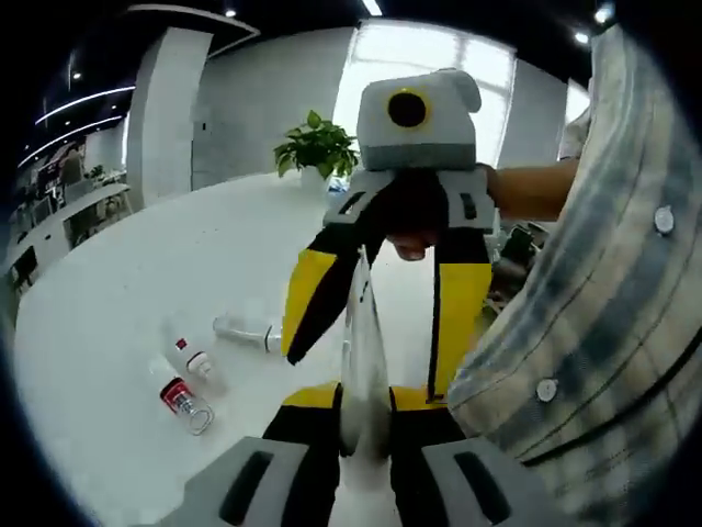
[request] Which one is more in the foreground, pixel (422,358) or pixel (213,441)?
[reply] pixel (213,441)
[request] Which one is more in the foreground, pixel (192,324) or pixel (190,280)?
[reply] pixel (192,324)
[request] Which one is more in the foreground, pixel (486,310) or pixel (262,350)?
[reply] pixel (262,350)
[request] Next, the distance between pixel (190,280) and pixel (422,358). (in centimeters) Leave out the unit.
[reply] 42.5
